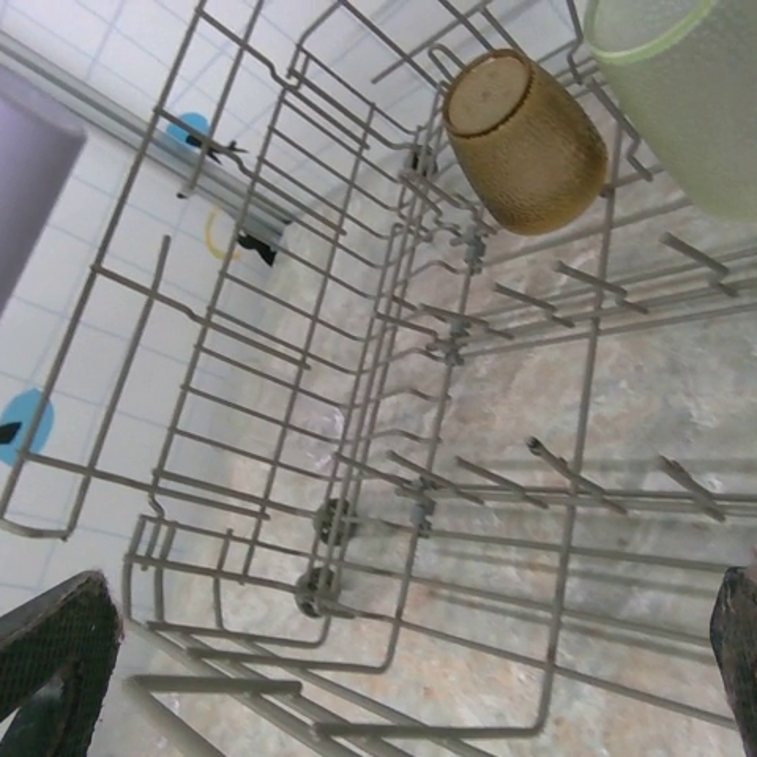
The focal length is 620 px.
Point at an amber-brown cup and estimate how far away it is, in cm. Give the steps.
Position in the image: (529, 149)
Endpoints: (471, 63), (574, 218)
Size in pixels = √((574 − 471)² + (218 − 63)²) = 186 px
Actual size ≈ 9.6 cm
Depth = focal length × actual size ÷ size in pixels = 620 × 9.6 ÷ 186 = 32.0 cm
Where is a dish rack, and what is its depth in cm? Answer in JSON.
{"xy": [316, 600], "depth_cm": 43.1}
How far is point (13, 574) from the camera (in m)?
0.635
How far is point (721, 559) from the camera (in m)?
0.277
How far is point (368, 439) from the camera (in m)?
0.453
